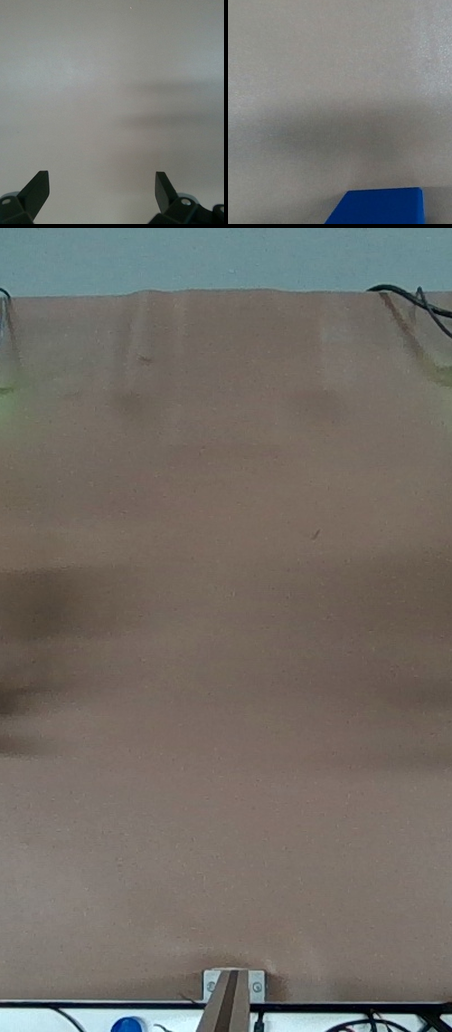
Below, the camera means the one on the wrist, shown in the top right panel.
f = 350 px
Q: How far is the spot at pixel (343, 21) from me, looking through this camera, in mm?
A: About 198 mm.
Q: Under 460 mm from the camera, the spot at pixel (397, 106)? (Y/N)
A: Y
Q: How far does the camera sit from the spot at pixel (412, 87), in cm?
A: Around 19.1 cm.
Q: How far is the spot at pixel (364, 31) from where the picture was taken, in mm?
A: It's about 195 mm away.
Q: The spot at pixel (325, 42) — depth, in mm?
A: Depth: 201 mm.
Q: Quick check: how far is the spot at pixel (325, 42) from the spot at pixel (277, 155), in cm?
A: It comes to 7.1 cm.
